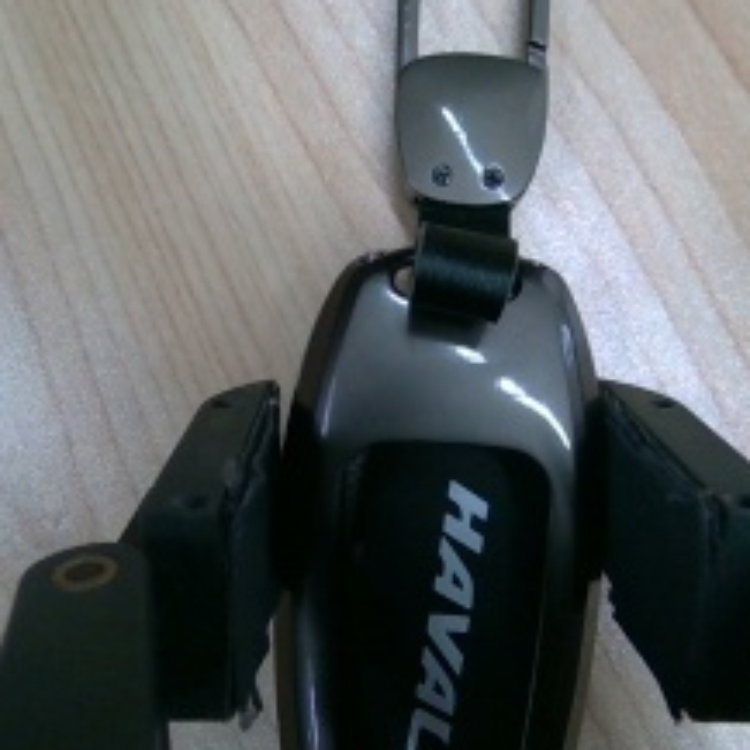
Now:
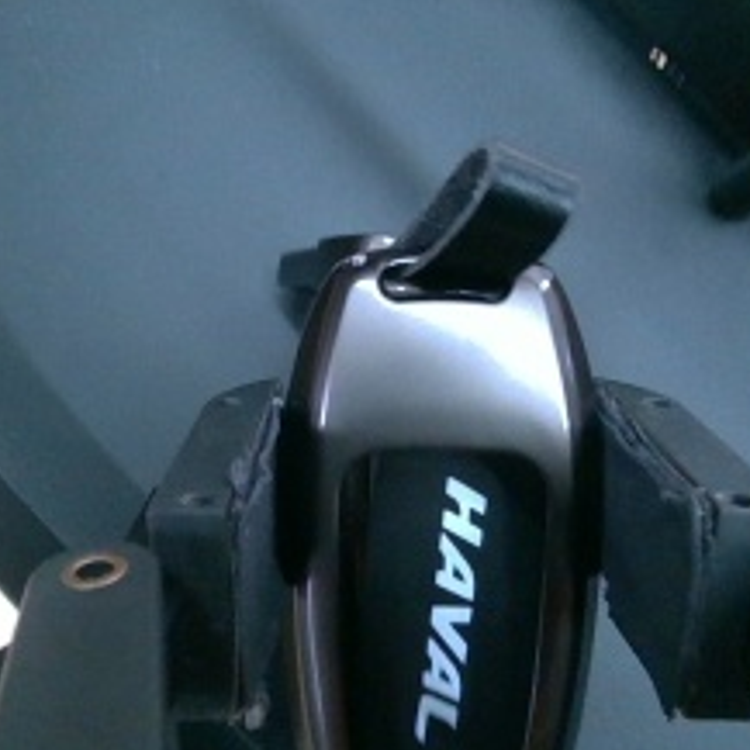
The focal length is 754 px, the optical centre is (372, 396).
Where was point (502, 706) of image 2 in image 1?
moved
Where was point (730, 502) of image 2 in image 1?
on the gripper
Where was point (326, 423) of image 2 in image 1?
moved
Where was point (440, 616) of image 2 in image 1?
moved
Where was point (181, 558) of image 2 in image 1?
on the gripper
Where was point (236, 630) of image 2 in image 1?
on the gripper
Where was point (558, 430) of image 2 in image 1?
moved
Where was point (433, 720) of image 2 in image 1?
moved
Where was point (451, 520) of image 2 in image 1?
moved
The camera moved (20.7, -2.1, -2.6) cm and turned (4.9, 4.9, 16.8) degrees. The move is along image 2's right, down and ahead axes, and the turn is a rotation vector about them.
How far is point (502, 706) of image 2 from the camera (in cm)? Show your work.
In image 1: it moved, so can't triangulate
Depth by eye: about 8.3 cm
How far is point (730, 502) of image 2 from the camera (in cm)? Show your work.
In image 1: it moves with the camera, so can't triangulate
Depth by eye: about 6.7 cm
